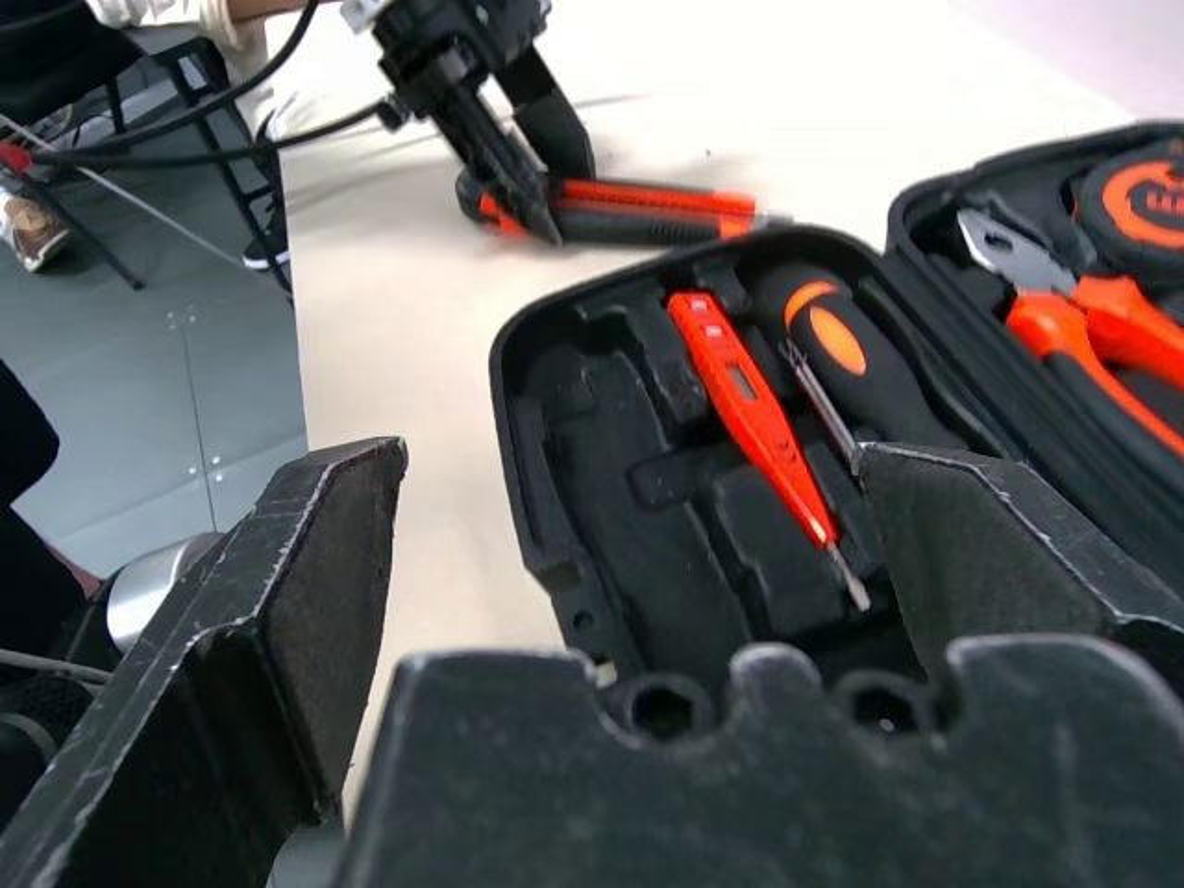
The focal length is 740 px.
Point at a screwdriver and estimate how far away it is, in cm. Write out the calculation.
Position in the image: (742, 396)
Edges: (751, 462), (794, 438)
Apparent span = √((794 - 751)² + (462 - 438)²) = 49 px
Actual span ≈ 1.5 cm
Distance from the camera = focal length · actual span / apparent span = 740 · 1.5 / 49 = 22.7 cm
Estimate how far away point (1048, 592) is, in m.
0.063
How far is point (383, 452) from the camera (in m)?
0.097
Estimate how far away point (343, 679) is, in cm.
7.2
